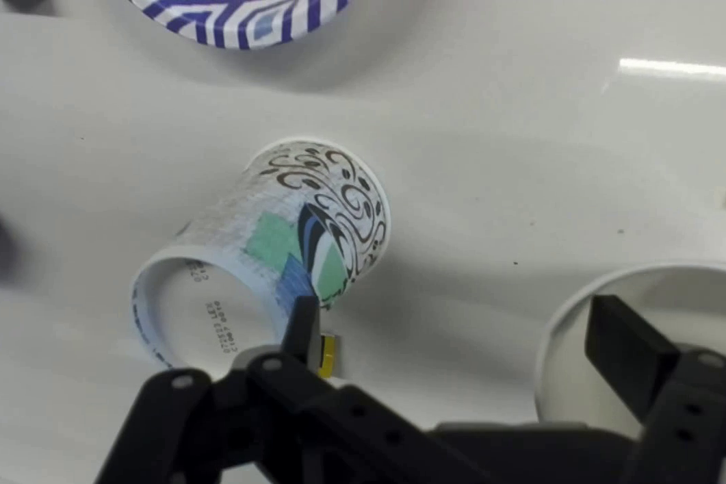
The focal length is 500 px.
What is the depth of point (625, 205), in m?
0.233
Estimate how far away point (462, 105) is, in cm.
23.3
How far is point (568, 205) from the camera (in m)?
0.240
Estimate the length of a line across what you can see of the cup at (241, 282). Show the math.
Real span ≈ 13.2 cm
Edges: (161, 361), (364, 163)
Span in pixels = √((364 - 161)² + (361 - 163)²) = 284 px
